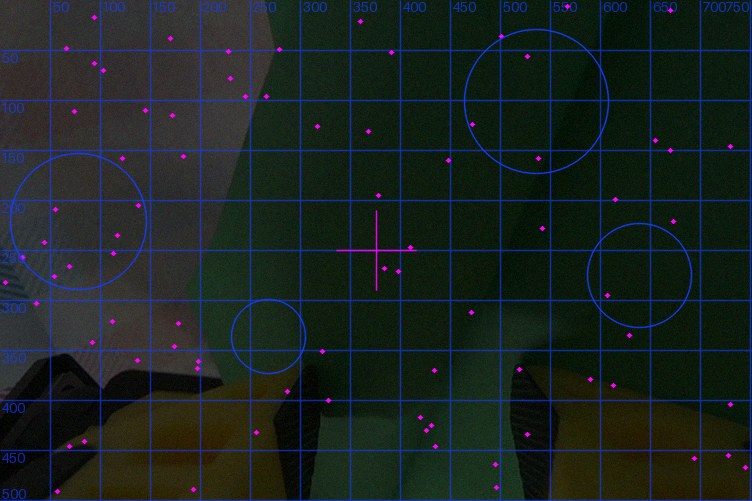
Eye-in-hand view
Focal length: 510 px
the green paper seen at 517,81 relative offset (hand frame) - 0.5 inches right, then 2.3 inches up, then 0.2 inches back
